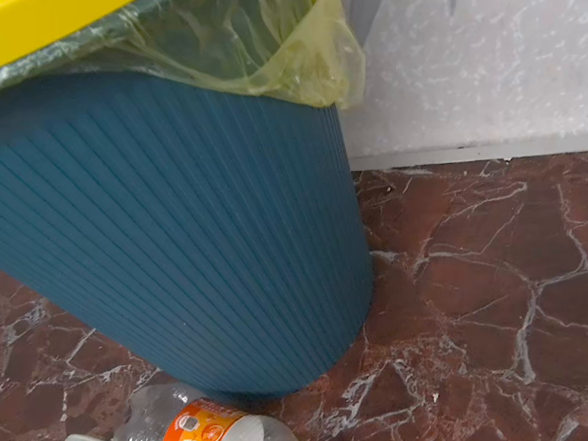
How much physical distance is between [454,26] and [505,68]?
2.57 inches

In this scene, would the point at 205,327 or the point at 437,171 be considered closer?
the point at 205,327

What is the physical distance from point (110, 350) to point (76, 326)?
5.8 centimetres

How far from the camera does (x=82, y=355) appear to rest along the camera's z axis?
48.5 centimetres

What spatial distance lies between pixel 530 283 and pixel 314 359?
0.186m

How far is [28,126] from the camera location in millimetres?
182

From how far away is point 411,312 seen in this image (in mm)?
382

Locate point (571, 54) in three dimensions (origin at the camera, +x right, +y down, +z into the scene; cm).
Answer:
(26.3, -14.8, 41.1)

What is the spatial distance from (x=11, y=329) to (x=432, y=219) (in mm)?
438

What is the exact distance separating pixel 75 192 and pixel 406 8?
337mm

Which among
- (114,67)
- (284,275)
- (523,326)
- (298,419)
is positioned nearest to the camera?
(114,67)

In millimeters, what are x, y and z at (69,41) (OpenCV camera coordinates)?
(-61, -47, 154)

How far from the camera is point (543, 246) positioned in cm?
37.3

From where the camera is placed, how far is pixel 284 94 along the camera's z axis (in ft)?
0.712

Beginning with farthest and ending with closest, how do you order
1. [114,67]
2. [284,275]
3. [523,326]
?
[523,326], [284,275], [114,67]

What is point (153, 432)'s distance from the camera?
333mm

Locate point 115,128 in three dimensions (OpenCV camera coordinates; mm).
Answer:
(-61, -30, 191)

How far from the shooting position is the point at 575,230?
372 mm

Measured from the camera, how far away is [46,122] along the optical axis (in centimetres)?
18.3

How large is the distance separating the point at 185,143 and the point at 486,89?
36.3 cm

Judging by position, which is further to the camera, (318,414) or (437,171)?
(437,171)

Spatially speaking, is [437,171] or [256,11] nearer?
[256,11]

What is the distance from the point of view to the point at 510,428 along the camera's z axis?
0.296 meters
